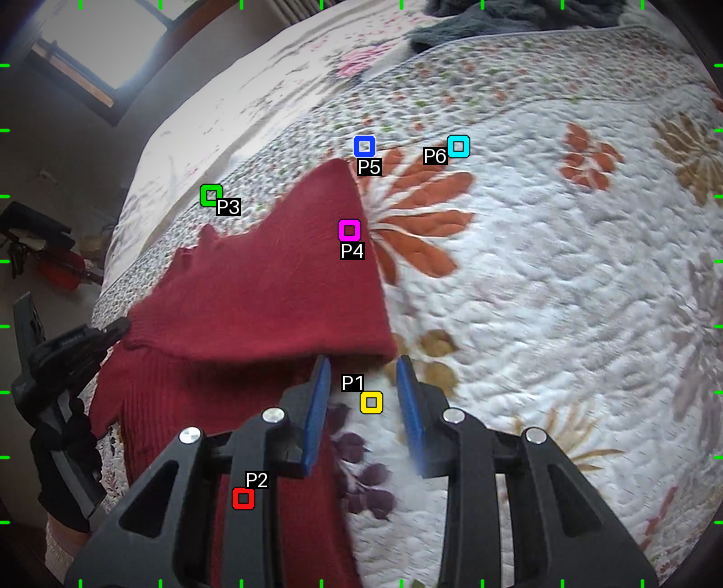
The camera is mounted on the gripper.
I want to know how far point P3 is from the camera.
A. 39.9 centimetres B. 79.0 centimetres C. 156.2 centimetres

A. 39.9 centimetres

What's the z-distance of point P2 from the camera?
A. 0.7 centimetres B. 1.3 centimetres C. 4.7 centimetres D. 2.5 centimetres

C. 4.7 centimetres

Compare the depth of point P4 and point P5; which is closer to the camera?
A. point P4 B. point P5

A. point P4

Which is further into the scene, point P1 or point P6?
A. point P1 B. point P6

B. point P6

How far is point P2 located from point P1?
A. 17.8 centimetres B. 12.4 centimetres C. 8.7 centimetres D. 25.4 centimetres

B. 12.4 centimetres

